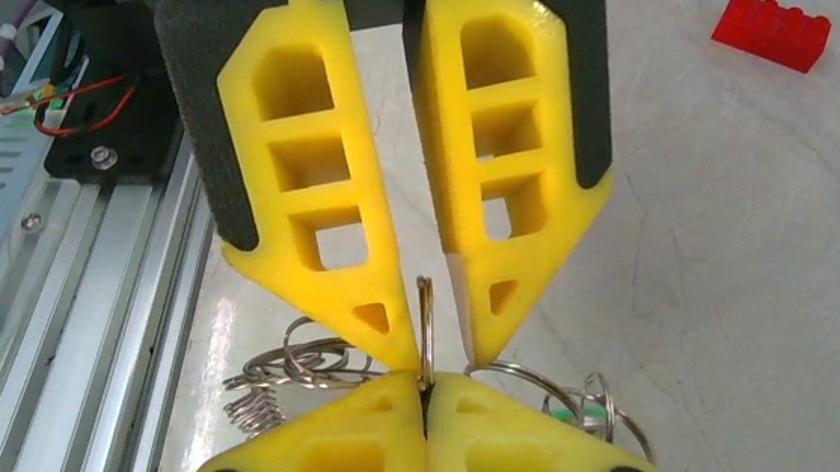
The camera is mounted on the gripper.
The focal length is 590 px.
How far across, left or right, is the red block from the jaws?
Around 9.3 inches right.
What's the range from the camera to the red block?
The red block sits about 14.7 inches away.
